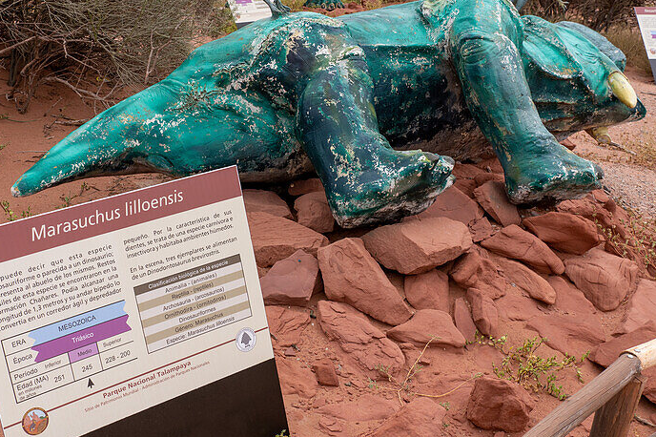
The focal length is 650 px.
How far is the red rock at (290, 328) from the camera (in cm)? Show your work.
Edges: (267, 320), (311, 320)
Physical size ≈ 16.0 cm
Size in the image = 311 - 267 = 44 px
Depth = focal length * physical size / size in the image = 650 * 16.0 / 44 = 236.4 cm
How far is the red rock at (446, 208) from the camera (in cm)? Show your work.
Edges: (420, 218), (454, 186)
Physical size ≈ 21.4 cm
Size in the image = sqrt((454 - 420)^2 + (218 - 186)^2) = 47 px
Depth = focal length * physical size / size in the image = 650 * 21.4 / 47 = 296.0 cm
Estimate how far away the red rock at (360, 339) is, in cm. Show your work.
Edges: (319, 301), (398, 374)
Physical size ≈ 38.7 cm
Size in the image = sqrt((398 - 319)^2 + (374 - 301)^2) = 108 px
Depth = focal length * physical size / size in the image = 650 * 38.7 / 108 = 232.9 cm
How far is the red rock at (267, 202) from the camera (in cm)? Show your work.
Edges: (243, 190), (292, 217)
Physical size ≈ 25.6 cm
Size in the image = sqrt((292 - 243)^2 + (217 - 190)^2) = 56 px
Depth = focal length * physical size / size in the image = 650 * 25.6 / 56 = 297.1 cm
